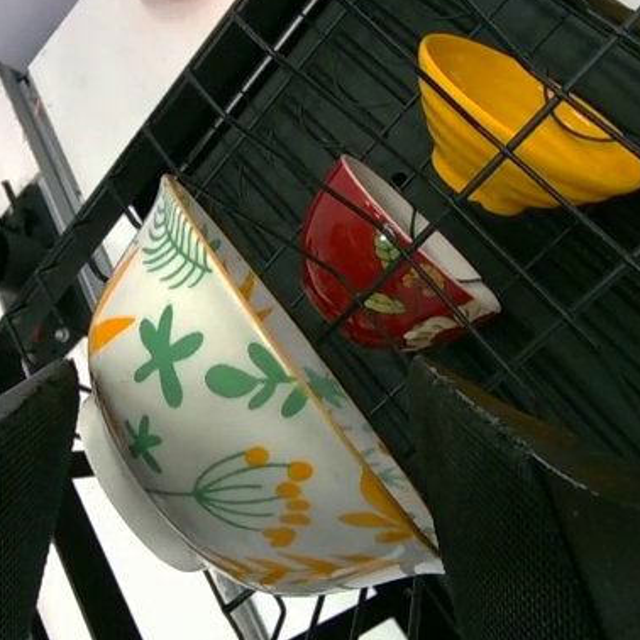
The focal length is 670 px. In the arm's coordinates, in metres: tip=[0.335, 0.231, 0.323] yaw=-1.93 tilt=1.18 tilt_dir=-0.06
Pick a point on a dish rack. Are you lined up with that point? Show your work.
Dish rack: at (634, 337)
Spot straight below the gripper: (244, 351)
Gap right in the picture ≈ 0.048 m
Gap up in the picture ≈ 0.025 m
Picture right, in the arm's axes = (cos(yaw), sin(yaw)) = (cos(-1.93), sin(-1.93)) = (-0.352, -0.936)
Picture up, in the arm's axes = (-sin(yaw), cos(yaw)) = (0.936, -0.352)
Move = gap right × picture right + gap up × picture up = 0.048 × (-0.352, -0.936) + 0.025 × (0.936, -0.352) = (0.007, -0.054) m
Target = tip + move = (0.335, 0.231) + (0.007, -0.054) = (0.342, 0.177) m
Distance to move = √(0.007² + (-0.054)²) = 0.054 m
Lined up (within 0.02 m)? 0.054 ≥ 0.02, so no
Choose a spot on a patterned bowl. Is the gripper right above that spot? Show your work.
Patterned bowl: at (234, 425)
Spot straight below the gripper: (244, 351)
Gap right in the picture ≈ 0.012 m
Gap up in the picture ≈ -0.016 m
Picture right, in the arm's axes = (cos(yaw), sin(yaw)) = (cos(-1.93), sin(-1.93)) = (-0.352, -0.936)
Picture up, in the arm's axes = (-sin(yaw), cos(yaw)) = (0.936, -0.352)
Move = gap right × picture right + gap up × picture up = 0.012 × (-0.352, -0.936) + (-0.016) × (0.936, -0.352) = (-0.019, -0.006) m
Target = tip + move = (0.335, 0.231) + (-0.019, -0.006) = (0.316, 0.225) m
Distance to move = √((-0.019)² + (-0.006)²) = 0.01992 m
Lined up (within 0.02 m)? 0.01992 < 0.02, so yes
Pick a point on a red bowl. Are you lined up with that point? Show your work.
Red bowl: at (351, 248)
Spot straight below the gripper: (244, 351)
Gap right in the picture ≈ -0.055 m, ignoring height (the point only appears right of the landing spot because of the viewpoint)
Gap up in the picture ≈ 0.064 m
Picture right, in the arm's axes = (cos(yaw), sin(yaw)) = (cos(-1.93), sin(-1.93)) = (-0.352, -0.936)
Picture up, in the arm's axes = (-sin(yaw), cos(yaw)) = (0.936, -0.352)
Move = gap right × picture right + gap up × picture up = -0.055 × (-0.352, -0.936) + 0.064 × (0.936, -0.352) = (0.079, 0.029) m
Target = tip + move = (0.335, 0.231) + (0.079, 0.029) = (0.414, 0.260) m
Distance to move = √(0.079² + 0.029²) = 0.084 m
Lined up (within 0.02 m)? 0.084 ≥ 0.02, so no
